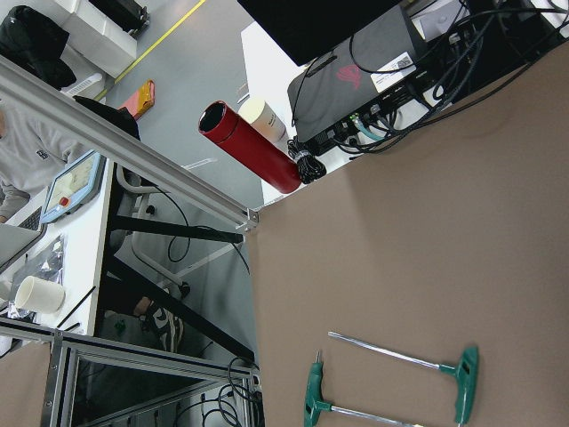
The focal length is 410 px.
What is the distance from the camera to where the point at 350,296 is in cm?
57.5

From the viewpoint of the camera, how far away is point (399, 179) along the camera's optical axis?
597 mm

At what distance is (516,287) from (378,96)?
13.71 inches

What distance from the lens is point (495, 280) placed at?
1.529 ft

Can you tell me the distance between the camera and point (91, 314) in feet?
3.38

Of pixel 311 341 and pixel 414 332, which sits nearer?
pixel 414 332

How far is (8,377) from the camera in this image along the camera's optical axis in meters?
0.98

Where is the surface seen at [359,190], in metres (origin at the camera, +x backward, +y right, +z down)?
(-0.635, 0.115, -0.039)

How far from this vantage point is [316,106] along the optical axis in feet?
2.39

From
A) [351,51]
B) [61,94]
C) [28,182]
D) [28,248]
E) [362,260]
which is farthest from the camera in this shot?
[28,182]

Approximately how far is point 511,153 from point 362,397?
353mm

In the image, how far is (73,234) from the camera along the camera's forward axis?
1.27 m

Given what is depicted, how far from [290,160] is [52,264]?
0.91 metres

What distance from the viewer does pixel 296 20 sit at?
1.827ft

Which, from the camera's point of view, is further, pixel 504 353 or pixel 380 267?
pixel 380 267

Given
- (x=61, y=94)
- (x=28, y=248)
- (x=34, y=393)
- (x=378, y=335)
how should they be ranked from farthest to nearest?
(x=28, y=248) > (x=34, y=393) > (x=378, y=335) > (x=61, y=94)

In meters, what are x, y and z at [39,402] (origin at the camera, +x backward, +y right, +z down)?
(-0.847, -0.505, 0.384)

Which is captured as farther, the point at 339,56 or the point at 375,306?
the point at 339,56

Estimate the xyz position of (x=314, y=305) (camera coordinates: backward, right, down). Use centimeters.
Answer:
(-60.9, 4.3, 13.2)

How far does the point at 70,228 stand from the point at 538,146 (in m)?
1.28

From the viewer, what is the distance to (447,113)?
580 millimetres

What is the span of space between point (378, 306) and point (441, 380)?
0.12 meters

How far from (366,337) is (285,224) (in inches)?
9.73
